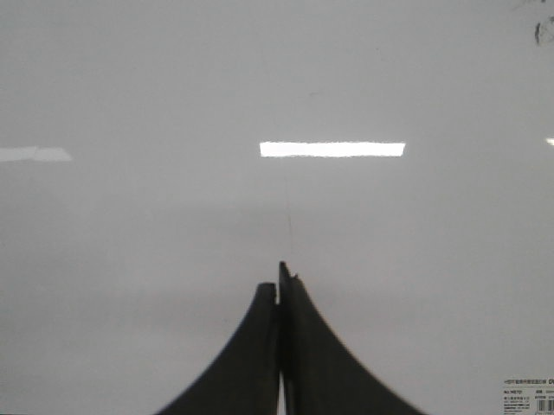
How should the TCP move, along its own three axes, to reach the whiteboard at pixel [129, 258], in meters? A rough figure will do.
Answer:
left by 0.11, then down by 0.09, then forward by 0.19
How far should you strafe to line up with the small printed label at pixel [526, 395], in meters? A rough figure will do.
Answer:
right by 0.18
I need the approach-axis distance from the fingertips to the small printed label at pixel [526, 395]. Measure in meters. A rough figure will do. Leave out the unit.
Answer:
0.15
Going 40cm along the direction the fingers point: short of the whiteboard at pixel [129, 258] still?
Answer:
No.
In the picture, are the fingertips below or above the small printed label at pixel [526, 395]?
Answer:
Above.
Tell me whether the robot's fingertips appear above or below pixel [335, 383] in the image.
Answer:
Above.
